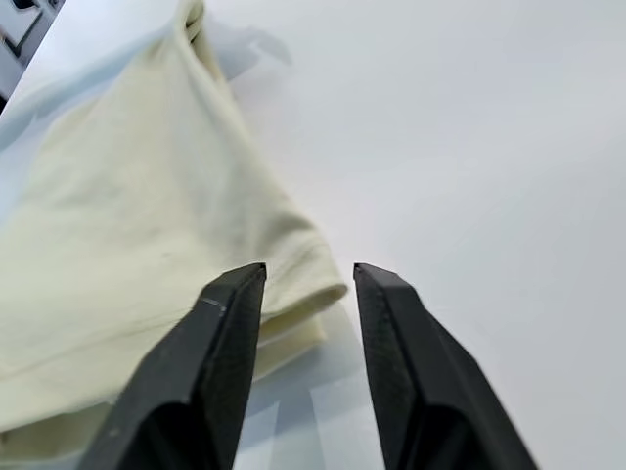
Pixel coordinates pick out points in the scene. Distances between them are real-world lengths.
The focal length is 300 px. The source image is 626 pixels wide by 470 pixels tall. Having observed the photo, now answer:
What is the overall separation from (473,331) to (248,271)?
0.250ft

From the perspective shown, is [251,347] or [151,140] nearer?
[251,347]

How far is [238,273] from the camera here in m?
0.085

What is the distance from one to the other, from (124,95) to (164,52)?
0.049 meters

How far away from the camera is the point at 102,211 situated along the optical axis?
0.178 m

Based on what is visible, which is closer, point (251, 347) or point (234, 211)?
point (251, 347)

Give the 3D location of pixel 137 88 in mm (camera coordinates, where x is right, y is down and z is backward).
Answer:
(-141, -131, -239)

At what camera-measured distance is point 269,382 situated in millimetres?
106

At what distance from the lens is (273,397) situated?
0.103m

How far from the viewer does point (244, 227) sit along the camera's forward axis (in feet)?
0.428

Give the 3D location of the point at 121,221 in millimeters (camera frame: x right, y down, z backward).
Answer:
(-108, -17, -169)

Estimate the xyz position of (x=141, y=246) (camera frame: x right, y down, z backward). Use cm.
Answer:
(-8.8, -0.3, -15.3)

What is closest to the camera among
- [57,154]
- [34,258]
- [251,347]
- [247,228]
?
[251,347]

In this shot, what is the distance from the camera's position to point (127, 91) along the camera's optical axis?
9.55 inches

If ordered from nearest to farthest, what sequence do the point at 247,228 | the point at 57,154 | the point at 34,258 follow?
the point at 247,228 < the point at 34,258 < the point at 57,154

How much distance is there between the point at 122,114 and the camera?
0.753 ft

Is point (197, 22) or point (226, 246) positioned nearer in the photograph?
point (226, 246)

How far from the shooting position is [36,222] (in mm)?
189

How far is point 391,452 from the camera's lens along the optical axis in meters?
0.064

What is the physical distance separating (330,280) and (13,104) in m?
0.424

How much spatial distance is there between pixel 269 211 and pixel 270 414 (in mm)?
76

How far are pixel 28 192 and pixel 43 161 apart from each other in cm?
3.3

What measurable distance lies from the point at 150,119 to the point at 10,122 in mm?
196
